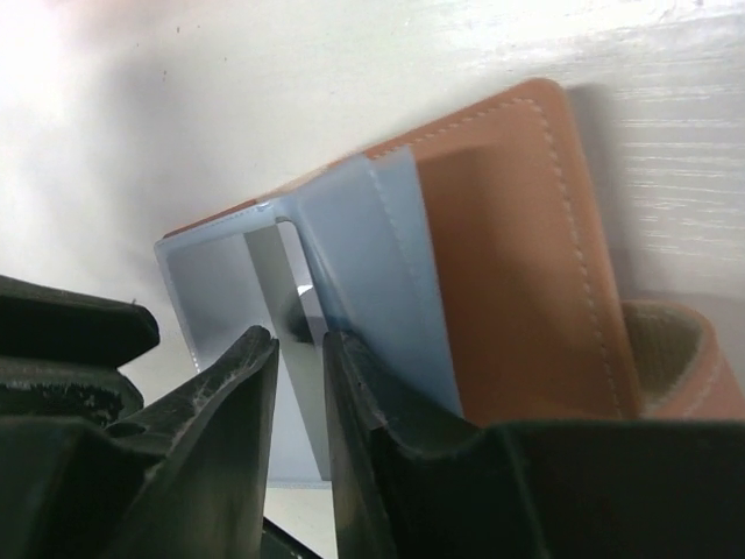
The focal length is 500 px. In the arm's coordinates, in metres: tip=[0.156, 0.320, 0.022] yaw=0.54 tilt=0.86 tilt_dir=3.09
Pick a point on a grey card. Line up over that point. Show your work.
Grey card: pixel (221, 291)
Where the gripper would land: (301, 338)
Gap right in the image ~ -0.037 m
Gap up in the image ~ 0.003 m
Image right, in the arm's axes = (cos(yaw), sin(yaw)) = (cos(0.54), sin(0.54)) = (0.858, 0.514)
Image up, in the arm's axes = (-sin(yaw), cos(yaw)) = (-0.514, 0.858)
Move = gap right * image right + gap up * image up = -0.037 * (0.858, 0.514) + 0.003 * (-0.514, 0.858) = (-0.033, -0.016) m
Goal = tip + move = (0.156, 0.320) + (-0.033, -0.016) = (0.123, 0.304) m
Length of the move = sqrt((-0.033)**2 + (-0.016)**2) = 0.037 m
Lined up already (within 0.02 m)? 0.037 >= 0.02, so no
